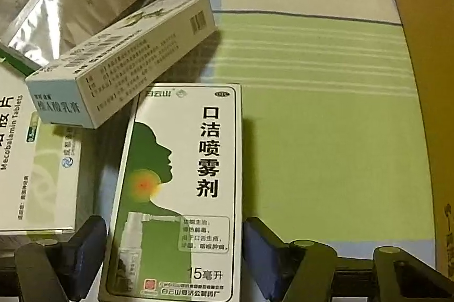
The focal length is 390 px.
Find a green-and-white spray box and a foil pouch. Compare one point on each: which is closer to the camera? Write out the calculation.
Green-and-white spray box: at (176, 200), depth ~ 16.6 cm
Foil pouch: at (83, 0), depth ~ 23.4 cm
Compare the depths: 16.6 < 23.4
Answer: green-and-white spray box
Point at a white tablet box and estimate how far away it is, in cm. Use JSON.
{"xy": [24, 159], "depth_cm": 19.3}
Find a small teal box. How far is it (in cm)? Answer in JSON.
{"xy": [124, 63], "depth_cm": 18.6}
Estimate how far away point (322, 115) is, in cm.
22.2
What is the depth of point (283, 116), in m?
0.23
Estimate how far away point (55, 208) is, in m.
0.17
